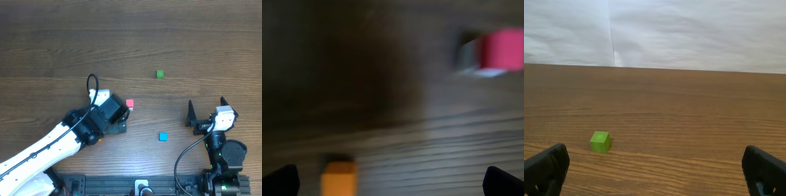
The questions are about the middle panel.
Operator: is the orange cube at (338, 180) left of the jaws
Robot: yep
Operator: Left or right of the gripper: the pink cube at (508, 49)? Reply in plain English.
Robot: For alignment with the pink cube at (508, 49), the direction of travel is right.
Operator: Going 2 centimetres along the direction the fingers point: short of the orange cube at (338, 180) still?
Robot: yep
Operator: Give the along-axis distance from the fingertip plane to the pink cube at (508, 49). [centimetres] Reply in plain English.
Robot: The forward distance from the fingertips along the gripper's pointing direction to the pink cube at (508, 49) is 6.9 centimetres.
